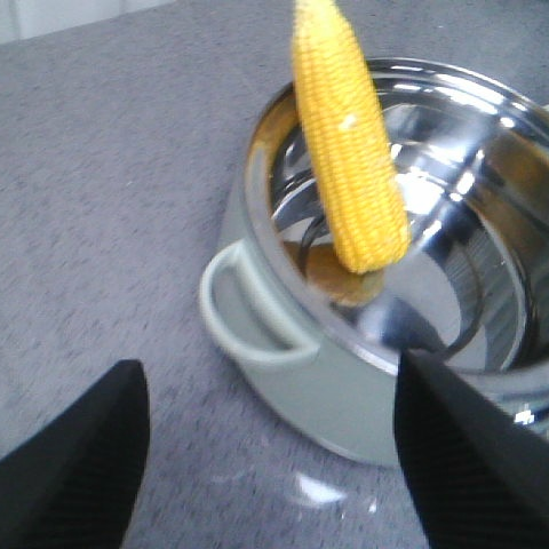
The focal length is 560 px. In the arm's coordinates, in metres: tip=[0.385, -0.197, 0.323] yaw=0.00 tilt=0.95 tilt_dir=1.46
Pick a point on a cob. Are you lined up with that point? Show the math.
Cob: pixel (341, 114)
Spot straight below the gripper: (190, 526)
Error right in the image ≈ 0.062 m
Error up in the image ≈ 0.205 m
Image right, in the arm's axes = (cos(yaw), sin(yaw)) = (cos(0.00), sin(0.00)) = (1.000, 0.000)
Image up, in the arm's axes = (-sin(yaw), cos(yaw)) = (0.000, 1.000)
Move = error right * image right + error up * image up = 0.062 * (1.000, 0.000) + 0.205 * (0.000, 1.000) = (0.062, 0.205) m
Goal = tip + move = (0.385, -0.197) + (0.062, 0.205) = (0.447, 0.008) m
Distance to move = sqrt(0.062^2 + 0.205^2) = 0.214 m
Lined up (within 0.02 m)? 0.214 >= 0.02, so no
